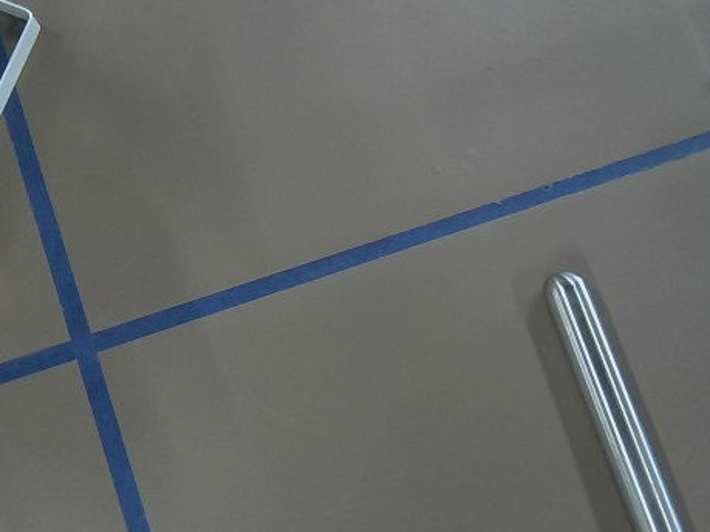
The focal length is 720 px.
The steel rod near (621, 439) is how far from the camera? Use inches. Round it. -> About 15 inches
What's the range from the camera to the surface at (580, 251)? Use inches. Round it. -> About 16 inches
From the camera, how far is the surface at (198, 279)? Use inches. Round it. -> About 15 inches
